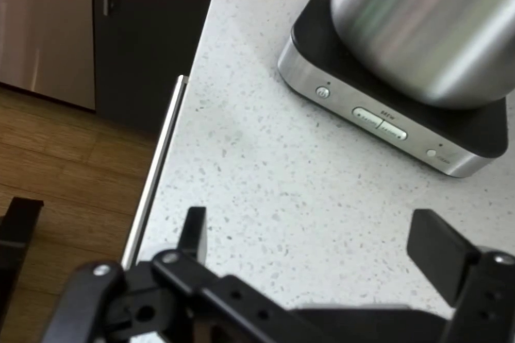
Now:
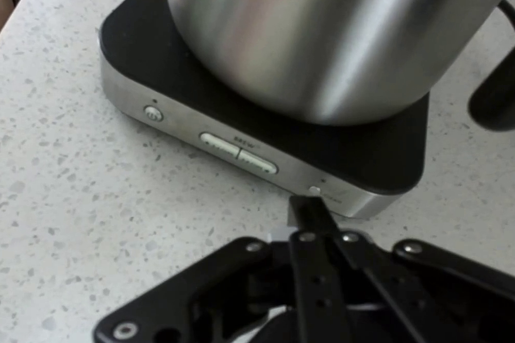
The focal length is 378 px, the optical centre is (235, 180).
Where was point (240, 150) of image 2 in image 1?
[383, 121]
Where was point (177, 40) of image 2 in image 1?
[339, 43]
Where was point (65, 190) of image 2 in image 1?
[266, 139]
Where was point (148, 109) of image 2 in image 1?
[320, 89]
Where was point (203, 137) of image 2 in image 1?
[356, 111]
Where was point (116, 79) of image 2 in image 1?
[304, 67]
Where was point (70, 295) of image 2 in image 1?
[284, 202]
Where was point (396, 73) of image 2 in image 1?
[501, 72]
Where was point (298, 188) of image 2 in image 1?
[419, 151]
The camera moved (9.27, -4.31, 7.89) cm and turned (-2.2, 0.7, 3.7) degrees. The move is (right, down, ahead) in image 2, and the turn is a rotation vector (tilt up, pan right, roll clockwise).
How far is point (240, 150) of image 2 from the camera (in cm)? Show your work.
Match in image 1: (383, 121)
Lens distortion: small
Without the rotation = (383, 121) rotated by (2.2, -0.7, -3.7) degrees = (374, 97)
Parallax in x = 374 - 240 = 134 px
Pixels from centre = 374 - 235 = 139 px
Depth = (focal length * move right - pixels from centre * move ahead) / parallax = (378 * 9.27 - 139 * 7.89) / 134 = (3504.06 - 1096.71) / 134 = 2407.35 / 134 = 18.0 cm
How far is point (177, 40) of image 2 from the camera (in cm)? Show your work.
Match in image 1: (339, 43)
Lens distortion: small
Without the rotation = (339, 43) rotated by (2.2, -0.7, -3.7) degrees = (326, 20)
Parallax in x = 326 - 177 = 149 px
Pixels from centre = 326 - 235 = 91 px
Depth = (focal length * move right - pixels from centre * move ahead) / parallax = (378 * 9.27 - 91 * 7.89) / 149 = (3504.06 - 717.99) / 149 = 2786.07 / 149 = 18.7 cm
